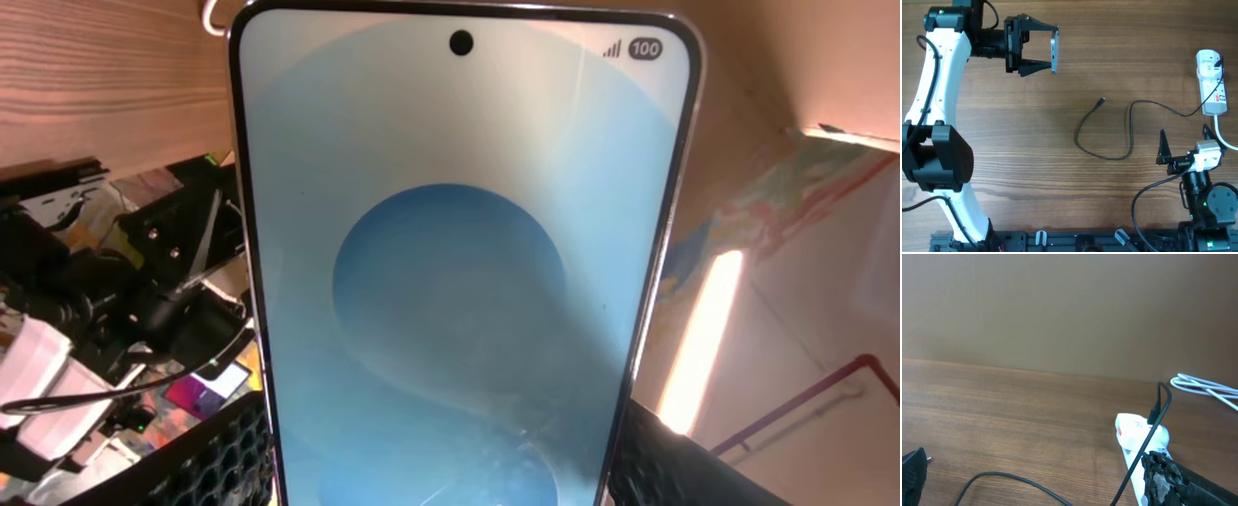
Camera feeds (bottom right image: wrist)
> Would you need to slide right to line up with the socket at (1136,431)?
yes
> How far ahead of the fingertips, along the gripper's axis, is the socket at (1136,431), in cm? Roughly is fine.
approximately 20cm
